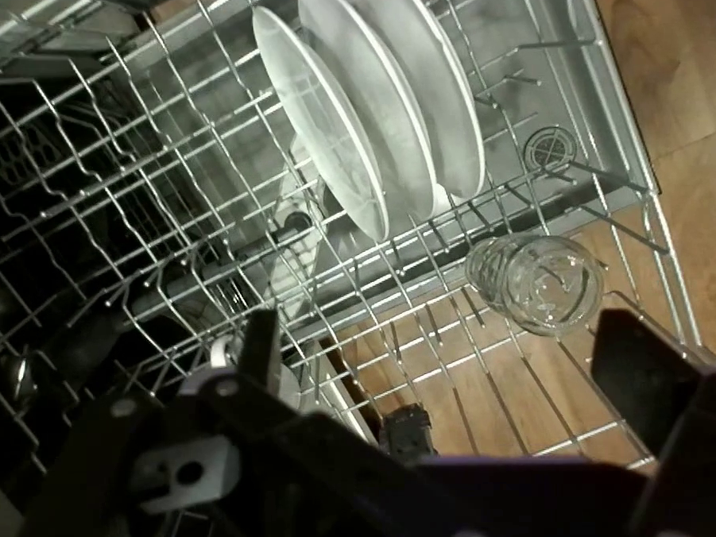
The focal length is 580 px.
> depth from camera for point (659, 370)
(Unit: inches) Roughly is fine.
About 5 inches from the camera.
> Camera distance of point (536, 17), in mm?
518 millimeters from the camera.
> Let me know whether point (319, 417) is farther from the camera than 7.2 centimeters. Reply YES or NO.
YES
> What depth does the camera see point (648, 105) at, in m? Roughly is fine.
I'd estimate 1.10 meters.
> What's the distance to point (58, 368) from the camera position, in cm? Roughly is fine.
Somewhere near 52 centimeters.
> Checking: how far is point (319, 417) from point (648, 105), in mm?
Around 1178 millimeters, point to point.
